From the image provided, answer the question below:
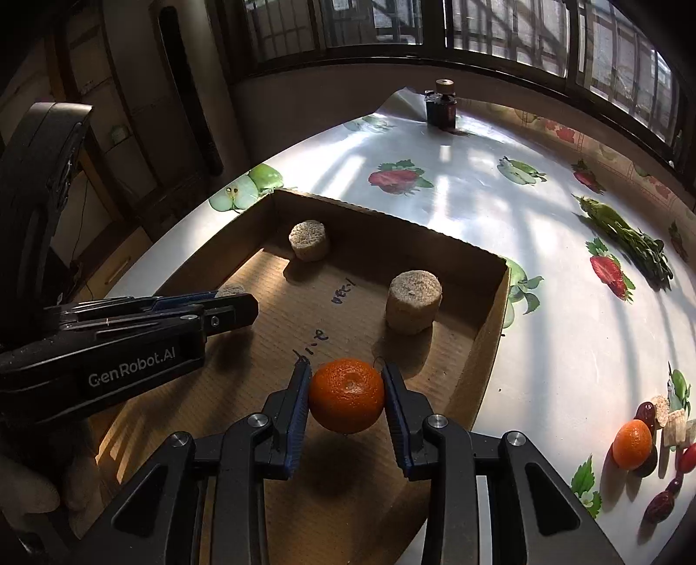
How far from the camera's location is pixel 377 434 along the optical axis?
12.8 centimetres

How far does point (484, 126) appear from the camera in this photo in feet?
1.246

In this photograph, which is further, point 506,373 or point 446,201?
point 446,201

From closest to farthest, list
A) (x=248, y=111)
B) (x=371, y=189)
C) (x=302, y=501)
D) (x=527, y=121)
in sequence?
(x=302, y=501) < (x=371, y=189) < (x=527, y=121) < (x=248, y=111)

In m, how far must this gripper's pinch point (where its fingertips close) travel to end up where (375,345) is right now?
0.035

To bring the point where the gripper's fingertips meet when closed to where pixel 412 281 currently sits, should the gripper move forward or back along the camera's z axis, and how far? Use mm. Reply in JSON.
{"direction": "forward", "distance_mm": 19}

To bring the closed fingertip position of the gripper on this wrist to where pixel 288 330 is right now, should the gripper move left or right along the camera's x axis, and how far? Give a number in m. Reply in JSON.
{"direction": "left", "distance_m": 0.037}

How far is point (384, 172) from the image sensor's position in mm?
290

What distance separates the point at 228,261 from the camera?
0.685 feet

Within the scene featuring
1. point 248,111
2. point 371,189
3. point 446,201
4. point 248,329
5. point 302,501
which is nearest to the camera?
point 302,501

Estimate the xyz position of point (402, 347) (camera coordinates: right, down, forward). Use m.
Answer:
(0.035, 0.028, 0.156)

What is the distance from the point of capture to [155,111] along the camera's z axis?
102.3cm

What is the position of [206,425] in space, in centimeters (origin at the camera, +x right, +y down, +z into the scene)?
(-8.4, 7.7, 13.5)

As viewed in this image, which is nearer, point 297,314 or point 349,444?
point 349,444

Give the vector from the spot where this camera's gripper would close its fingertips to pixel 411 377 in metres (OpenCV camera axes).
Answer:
(0.038, 0.007, 0.016)

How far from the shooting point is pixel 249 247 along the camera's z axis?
0.724ft

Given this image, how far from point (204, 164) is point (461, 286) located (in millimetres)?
1882

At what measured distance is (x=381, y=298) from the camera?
0.178 metres

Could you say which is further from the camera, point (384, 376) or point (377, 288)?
point (377, 288)

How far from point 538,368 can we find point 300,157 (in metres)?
0.339

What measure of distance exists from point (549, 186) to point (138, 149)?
6.411ft

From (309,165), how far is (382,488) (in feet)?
1.112

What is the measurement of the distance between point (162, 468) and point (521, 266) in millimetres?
251

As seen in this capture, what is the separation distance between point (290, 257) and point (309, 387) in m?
0.128

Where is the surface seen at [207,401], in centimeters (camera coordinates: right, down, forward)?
(-8.7, 6.4, 14.5)

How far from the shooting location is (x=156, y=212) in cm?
102.7

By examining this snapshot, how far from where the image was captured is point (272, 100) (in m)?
1.240
